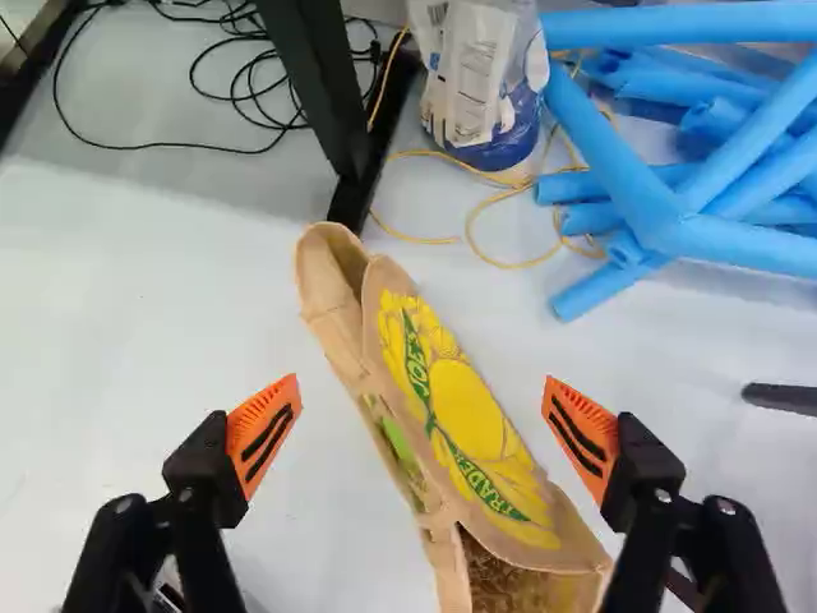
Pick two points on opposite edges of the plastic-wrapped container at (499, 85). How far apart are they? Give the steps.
Actual size ~ 21.5 cm
Opposite edges: (424, 85), (544, 85)
Apparent size = 544 - 424 = 120 px
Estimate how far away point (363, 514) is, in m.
0.561
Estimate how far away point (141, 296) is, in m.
0.616
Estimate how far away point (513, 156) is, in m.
0.599
